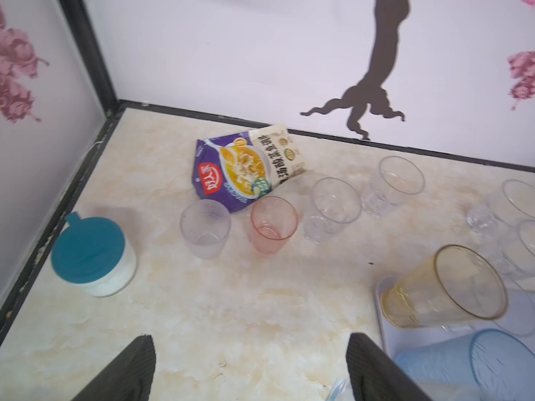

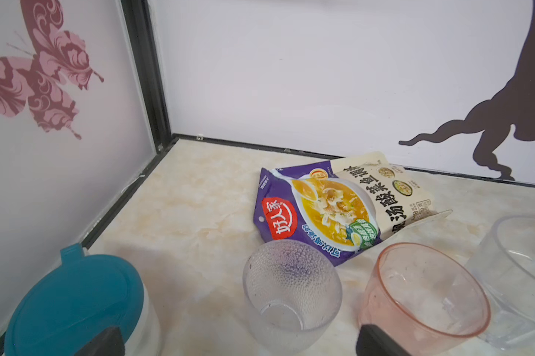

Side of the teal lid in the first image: left.
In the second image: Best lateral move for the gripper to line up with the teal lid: left.
